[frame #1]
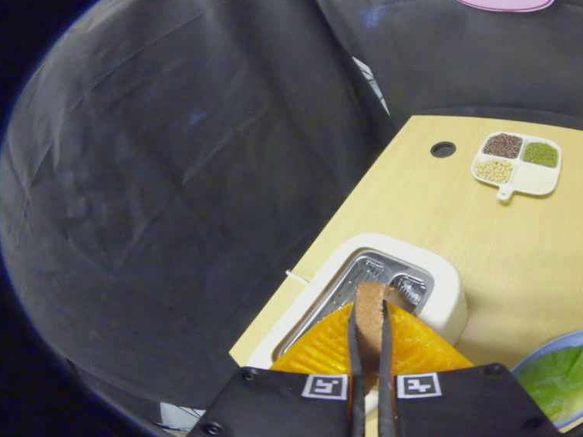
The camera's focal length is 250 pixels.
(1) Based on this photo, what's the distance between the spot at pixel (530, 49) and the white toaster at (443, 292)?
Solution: Roughly 59.9 centimetres
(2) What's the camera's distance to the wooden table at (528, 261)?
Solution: Roughly 21.2 centimetres
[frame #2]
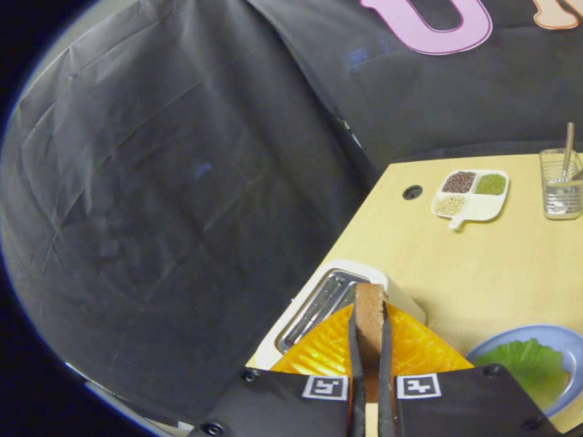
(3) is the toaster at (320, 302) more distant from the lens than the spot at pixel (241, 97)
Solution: Nope
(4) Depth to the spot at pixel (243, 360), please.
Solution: Roughly 74.1 centimetres
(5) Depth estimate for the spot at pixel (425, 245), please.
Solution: Roughly 42.9 centimetres
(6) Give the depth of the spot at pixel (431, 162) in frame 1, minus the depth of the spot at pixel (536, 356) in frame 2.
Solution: 27.7 centimetres
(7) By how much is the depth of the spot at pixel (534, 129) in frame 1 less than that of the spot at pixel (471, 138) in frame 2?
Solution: 23.0 centimetres
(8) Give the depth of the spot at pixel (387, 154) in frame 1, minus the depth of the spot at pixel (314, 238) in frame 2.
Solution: -29.1 centimetres
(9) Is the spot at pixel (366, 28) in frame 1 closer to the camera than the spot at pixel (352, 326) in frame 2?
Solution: Nope
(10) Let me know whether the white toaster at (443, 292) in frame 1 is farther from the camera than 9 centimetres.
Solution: Yep
